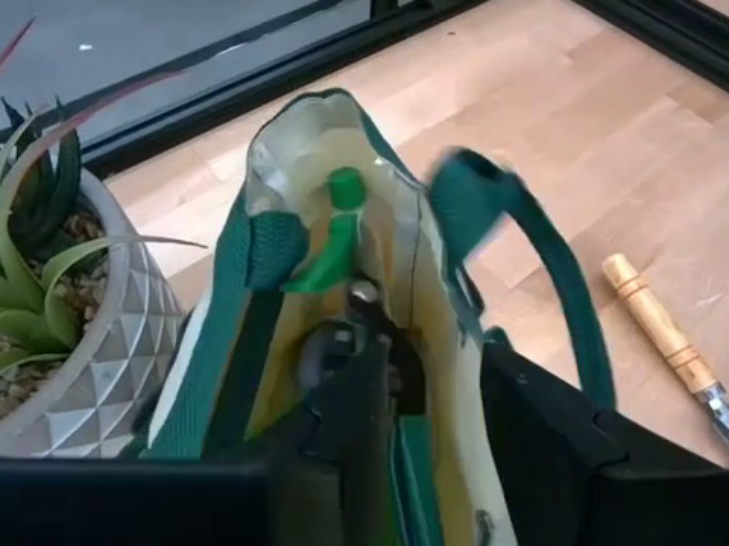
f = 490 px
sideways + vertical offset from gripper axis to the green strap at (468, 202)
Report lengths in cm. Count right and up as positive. [1.4, 2.7]
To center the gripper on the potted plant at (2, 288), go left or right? left
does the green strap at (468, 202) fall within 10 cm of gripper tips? yes
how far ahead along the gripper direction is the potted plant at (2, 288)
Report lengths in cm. 2.3
